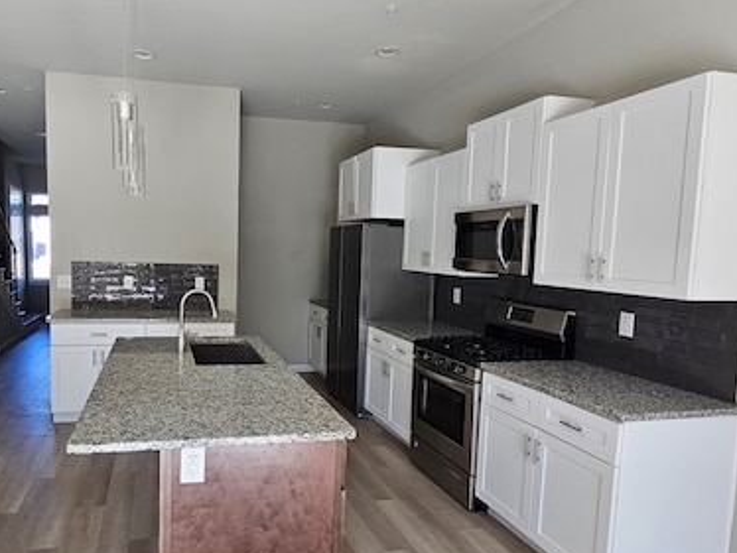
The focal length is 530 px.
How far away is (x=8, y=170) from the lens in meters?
8.05

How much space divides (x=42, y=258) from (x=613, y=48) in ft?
32.2

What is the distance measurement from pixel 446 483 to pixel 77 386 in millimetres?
2897

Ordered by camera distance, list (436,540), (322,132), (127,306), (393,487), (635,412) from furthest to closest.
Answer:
(322,132) → (127,306) → (393,487) → (436,540) → (635,412)

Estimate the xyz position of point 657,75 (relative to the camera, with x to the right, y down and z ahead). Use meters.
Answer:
(1.35, -0.96, 2.90)

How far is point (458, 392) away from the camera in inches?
127

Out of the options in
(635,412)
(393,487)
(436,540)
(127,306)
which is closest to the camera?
(635,412)

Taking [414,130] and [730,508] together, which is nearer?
[730,508]

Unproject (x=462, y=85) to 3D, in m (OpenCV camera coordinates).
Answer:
(0.69, -1.52, 4.52)

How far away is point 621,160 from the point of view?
266 cm

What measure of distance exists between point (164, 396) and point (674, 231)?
2.17 m

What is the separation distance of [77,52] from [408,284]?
10.7 feet

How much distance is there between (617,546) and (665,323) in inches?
42.0

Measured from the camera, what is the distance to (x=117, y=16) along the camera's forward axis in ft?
10.5

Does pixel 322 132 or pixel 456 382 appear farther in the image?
pixel 322 132

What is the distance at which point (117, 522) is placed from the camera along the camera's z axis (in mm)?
2637

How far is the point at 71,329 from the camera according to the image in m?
3.89

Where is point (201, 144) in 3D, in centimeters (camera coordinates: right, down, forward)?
(-156, -121, 472)

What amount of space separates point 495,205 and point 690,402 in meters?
1.50

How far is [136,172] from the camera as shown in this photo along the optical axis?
2.42 metres

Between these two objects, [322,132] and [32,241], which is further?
[32,241]

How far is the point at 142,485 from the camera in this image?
3.09 meters

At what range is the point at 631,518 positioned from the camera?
2.34 meters
